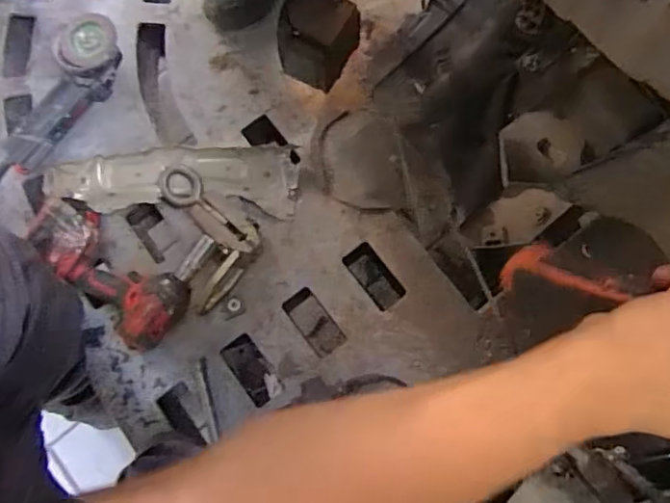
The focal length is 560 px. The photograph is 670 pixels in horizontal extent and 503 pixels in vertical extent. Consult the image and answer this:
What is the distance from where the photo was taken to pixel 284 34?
3.811 ft

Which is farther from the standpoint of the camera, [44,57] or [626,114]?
[44,57]

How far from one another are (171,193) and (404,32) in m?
0.502

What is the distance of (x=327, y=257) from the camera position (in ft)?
3.071

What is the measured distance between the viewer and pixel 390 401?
307mm

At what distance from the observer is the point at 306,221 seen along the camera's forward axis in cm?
95.2

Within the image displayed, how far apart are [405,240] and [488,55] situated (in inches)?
12.75

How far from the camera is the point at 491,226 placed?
3.080ft

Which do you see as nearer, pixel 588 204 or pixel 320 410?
pixel 320 410

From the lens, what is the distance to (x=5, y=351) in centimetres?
54.9

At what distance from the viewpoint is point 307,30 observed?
1.129 m

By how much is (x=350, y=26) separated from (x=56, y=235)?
27.63 inches

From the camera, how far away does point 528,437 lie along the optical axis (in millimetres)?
263

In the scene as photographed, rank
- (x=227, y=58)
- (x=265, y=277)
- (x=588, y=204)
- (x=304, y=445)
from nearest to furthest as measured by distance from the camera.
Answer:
(x=304, y=445) → (x=588, y=204) → (x=265, y=277) → (x=227, y=58)

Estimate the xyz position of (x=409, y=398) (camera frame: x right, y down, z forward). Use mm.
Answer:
(40, 79, 300)

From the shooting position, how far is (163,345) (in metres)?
0.913

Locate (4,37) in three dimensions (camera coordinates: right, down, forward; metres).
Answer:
(-0.621, -0.402, 1.053)

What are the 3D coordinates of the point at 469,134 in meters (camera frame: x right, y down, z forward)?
(0.214, -0.187, 0.895)

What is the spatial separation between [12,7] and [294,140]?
0.603 metres

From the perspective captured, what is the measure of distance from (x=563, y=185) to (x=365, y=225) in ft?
1.241

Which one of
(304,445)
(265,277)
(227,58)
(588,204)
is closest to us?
(304,445)

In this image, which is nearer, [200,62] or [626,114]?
[626,114]

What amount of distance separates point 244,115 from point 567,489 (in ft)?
2.599
